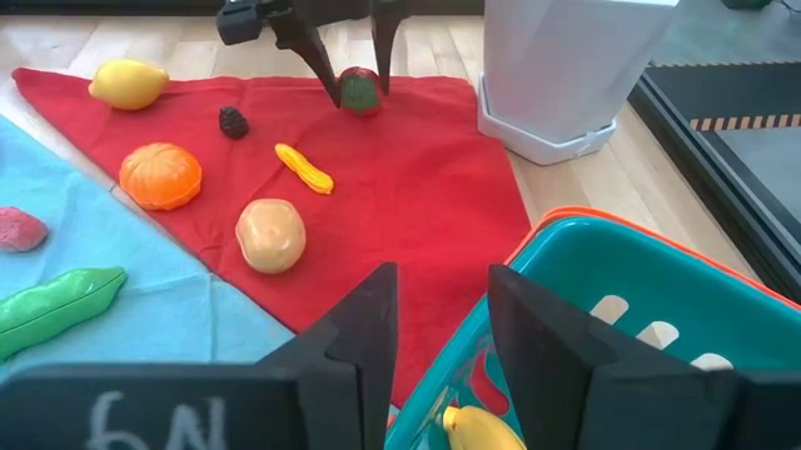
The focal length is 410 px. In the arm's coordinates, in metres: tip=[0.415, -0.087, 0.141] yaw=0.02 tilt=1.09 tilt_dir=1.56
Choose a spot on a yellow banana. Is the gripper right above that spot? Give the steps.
Yellow banana: at (479, 431)
Where the gripper would land: (420, 362)
Error right in the picture: about 0.037 m
Error up in the picture: about -0.004 m
Picture right, in the arm's axes = (cos(yaw), sin(yaw)) = (cos(0.02), sin(0.02)) = (1.000, 0.020)
Picture up, in the arm's axes = (-sin(yaw), cos(yaw)) = (-0.020, 1.000)
Move = error right * picture right + error up * picture up = 0.037 * (1.000, 0.020) + (-0.004) * (-0.020, 1.000) = (0.037, -0.003) m
Goal = tip + move = (0.415, -0.087) + (0.037, -0.003) = (0.452, -0.090) m
Length of the move = sqrt(0.037^2 + (-0.003)^2) = 0.037 m
Lined up (within 0.02 m)? 0.037 >= 0.02, so no
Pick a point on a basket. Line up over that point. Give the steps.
Basket: at (673, 301)
Where the gripper would land: (420, 362)
Error right in the picture: about 0.135 m
Error up in the picture: about 0.049 m
Picture right, in the arm's axes = (cos(yaw), sin(yaw)) = (cos(0.02), sin(0.02)) = (1.000, 0.020)
Picture up, in the arm's axes = (-sin(yaw), cos(yaw)) = (-0.020, 1.000)
Move = error right * picture right + error up * picture up = 0.135 * (1.000, 0.020) + 0.049 * (-0.020, 1.000) = (0.134, 0.052) m
Goal = tip + move = (0.415, -0.087) + (0.134, 0.052) = (0.549, -0.035) m
Length of the move = sqrt(0.134^2 + 0.052^2) = 0.144 m
Lined up before moving (within 0.02 m)? 0.144 >= 0.02, so no
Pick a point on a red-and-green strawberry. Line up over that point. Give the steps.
Red-and-green strawberry: at (359, 83)
Where the gripper would land: (420, 362)
Error right in the picture: about -0.042 m
Error up in the picture: about 0.270 m
Picture right, in the arm's axes = (cos(yaw), sin(yaw)) = (cos(0.02), sin(0.02)) = (1.000, 0.020)
Picture up, in the arm's axes = (-sin(yaw), cos(yaw)) = (-0.020, 1.000)
Move = error right * picture right + error up * picture up = -0.042 * (1.000, 0.020) + 0.270 * (-0.020, 1.000) = (-0.047, 0.269) m
Goal = tip + move = (0.415, -0.087) + (-0.047, 0.269) = (0.368, 0.182) m
Length of the move = sqrt((-0.047)^2 + 0.269^2) = 0.273 m
Lined up before moving (within 0.02 m)? 0.273 >= 0.02, so no
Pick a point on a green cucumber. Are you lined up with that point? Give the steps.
Green cucumber: at (59, 304)
Where the gripper would land: (420, 362)
Error right in the picture: about -0.199 m
Error up in the picture: about 0.058 m
Picture right, in the arm's axes = (cos(yaw), sin(yaw)) = (cos(0.02), sin(0.02)) = (1.000, 0.020)
Picture up, in the arm's axes = (-sin(yaw), cos(yaw)) = (-0.020, 1.000)
Move = error right * picture right + error up * picture up = -0.199 * (1.000, 0.020) + 0.058 * (-0.020, 1.000) = (-0.200, 0.054) m
Goal = tip + move = (0.415, -0.087) + (-0.200, 0.054) = (0.215, -0.033) m
Length of the move = sqrt((-0.200)^2 + 0.054^2) = 0.207 m
Lined up (within 0.02 m)? 0.207 >= 0.02, so no
